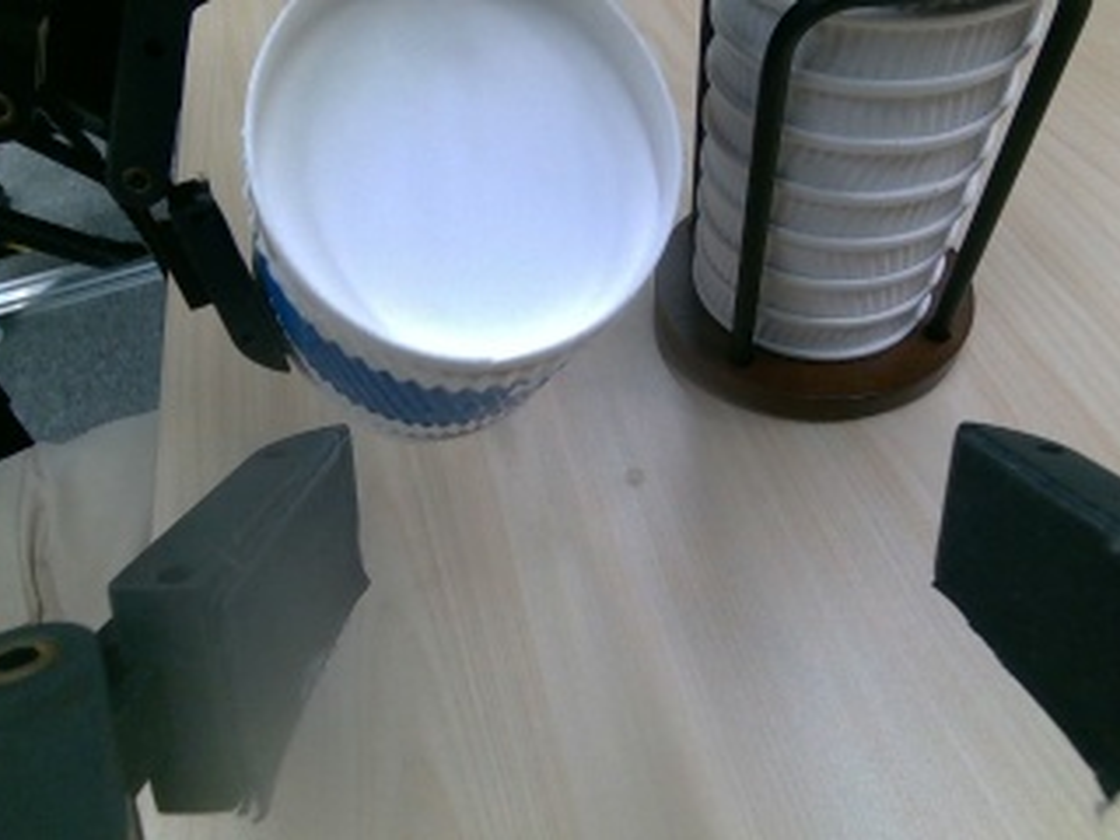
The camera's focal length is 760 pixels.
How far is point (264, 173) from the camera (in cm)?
8.9
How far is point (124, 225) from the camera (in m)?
1.40
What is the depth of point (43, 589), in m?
0.31
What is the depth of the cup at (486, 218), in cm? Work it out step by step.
Actual size ≈ 5.1 cm
Endpoints: (253, 218), (673, 218)
Size in the image = 673 - 253 = 420 px
Depth = focal length × actual size / size in the image = 760 × 5.1 / 420 = 9.2 cm
